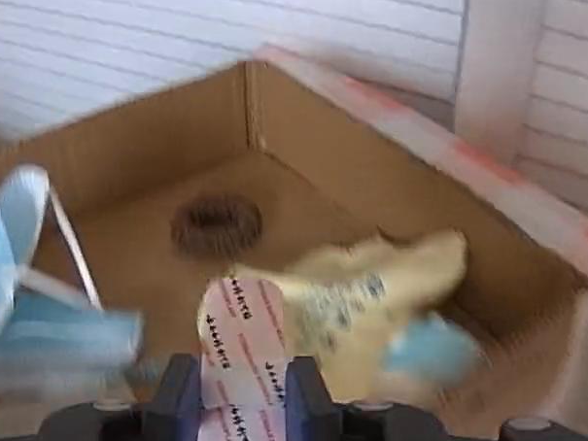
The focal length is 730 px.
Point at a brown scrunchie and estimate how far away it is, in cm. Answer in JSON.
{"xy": [217, 224], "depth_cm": 37.8}
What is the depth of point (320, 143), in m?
0.40
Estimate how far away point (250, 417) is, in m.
0.15
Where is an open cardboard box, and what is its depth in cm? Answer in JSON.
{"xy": [254, 122], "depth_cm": 44.7}
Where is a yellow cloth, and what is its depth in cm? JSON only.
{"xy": [380, 288], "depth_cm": 31.5}
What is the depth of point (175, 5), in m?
0.64
